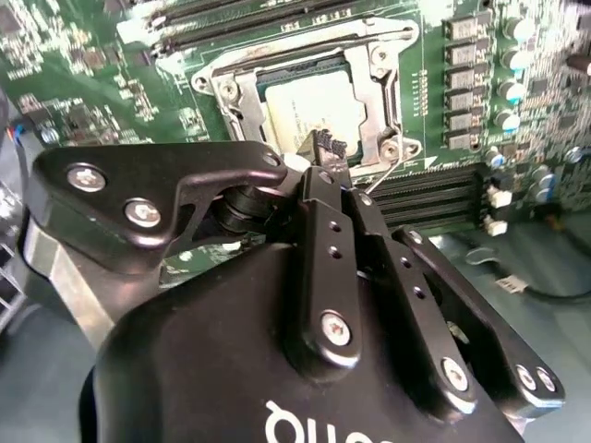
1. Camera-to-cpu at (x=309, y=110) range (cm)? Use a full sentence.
The picture puts the cpu at (x=309, y=110) at a depth of 17.3 cm.
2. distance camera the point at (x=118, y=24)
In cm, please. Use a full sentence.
Seen from the camera, the point at (x=118, y=24) lies at a depth of 14.3 cm.
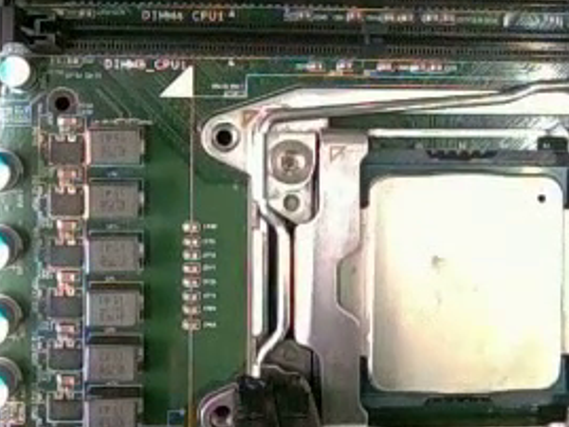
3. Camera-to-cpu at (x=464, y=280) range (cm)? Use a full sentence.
The picture puts the cpu at (x=464, y=280) at a depth of 16.9 cm.
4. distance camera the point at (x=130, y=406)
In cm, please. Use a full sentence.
Seen from the camera, the point at (x=130, y=406) lies at a depth of 16.5 cm.
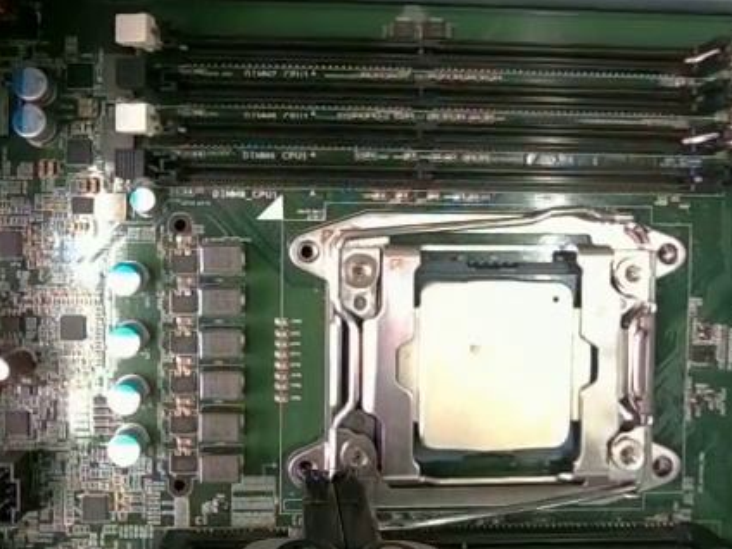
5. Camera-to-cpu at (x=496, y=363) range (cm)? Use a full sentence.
The picture puts the cpu at (x=496, y=363) at a depth of 17.6 cm.
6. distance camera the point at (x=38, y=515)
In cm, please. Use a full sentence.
Seen from the camera, the point at (x=38, y=515) lies at a depth of 16.9 cm.
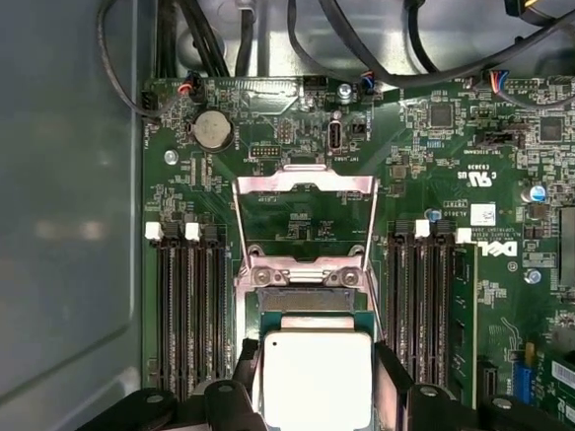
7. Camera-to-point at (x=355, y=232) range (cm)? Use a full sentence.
The picture puts the point at (x=355, y=232) at a depth of 21.3 cm.
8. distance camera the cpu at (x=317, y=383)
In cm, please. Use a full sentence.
Seen from the camera, the cpu at (x=317, y=383) lies at a depth of 14.7 cm.
